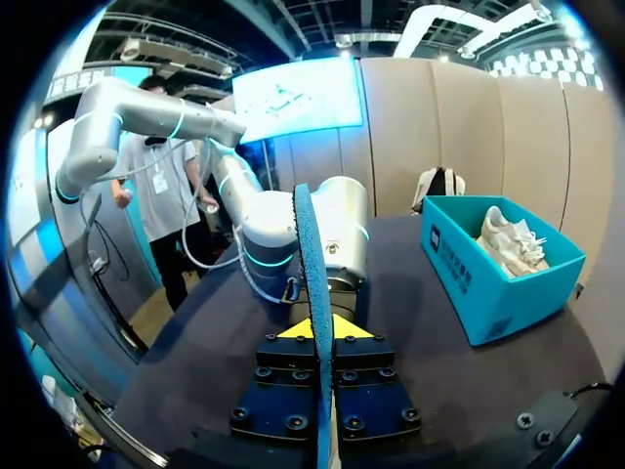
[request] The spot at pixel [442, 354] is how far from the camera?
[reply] roughly 25 cm
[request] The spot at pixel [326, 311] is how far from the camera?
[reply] roughly 9 cm
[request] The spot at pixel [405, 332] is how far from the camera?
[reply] roughly 31 cm
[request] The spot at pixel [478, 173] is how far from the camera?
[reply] roughly 154 cm
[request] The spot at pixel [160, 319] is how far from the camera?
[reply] roughly 133 cm
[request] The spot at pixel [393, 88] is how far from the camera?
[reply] roughly 137 cm
